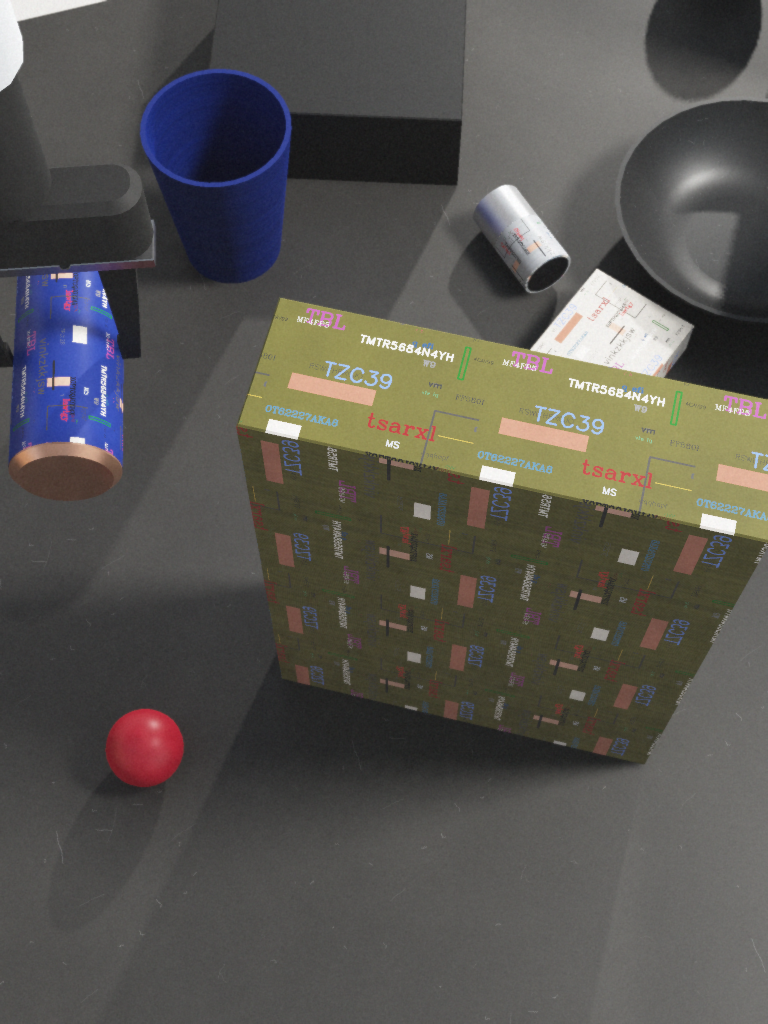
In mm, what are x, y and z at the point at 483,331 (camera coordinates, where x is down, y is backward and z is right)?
(-110, -893, 61)

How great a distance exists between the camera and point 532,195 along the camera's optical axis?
36.95 inches

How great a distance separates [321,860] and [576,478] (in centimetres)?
30.7

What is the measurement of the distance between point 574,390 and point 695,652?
14.4cm

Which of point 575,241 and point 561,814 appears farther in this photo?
point 575,241

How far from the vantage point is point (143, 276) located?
2.987 feet

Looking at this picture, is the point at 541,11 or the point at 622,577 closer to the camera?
the point at 622,577

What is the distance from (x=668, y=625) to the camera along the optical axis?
0.607 metres

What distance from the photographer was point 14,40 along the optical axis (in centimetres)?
52.8

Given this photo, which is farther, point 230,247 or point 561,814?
point 230,247

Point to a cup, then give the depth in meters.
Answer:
(215,148), 0.887 meters

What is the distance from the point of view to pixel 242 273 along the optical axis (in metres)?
0.898

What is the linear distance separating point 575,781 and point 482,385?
0.296 metres

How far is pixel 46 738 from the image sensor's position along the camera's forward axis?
2.557 ft

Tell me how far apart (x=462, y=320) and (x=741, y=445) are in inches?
14.89

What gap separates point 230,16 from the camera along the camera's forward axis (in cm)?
92.2

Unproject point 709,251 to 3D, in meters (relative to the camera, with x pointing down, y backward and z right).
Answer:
(-0.163, -0.914, 0.204)

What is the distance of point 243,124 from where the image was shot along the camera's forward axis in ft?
2.854
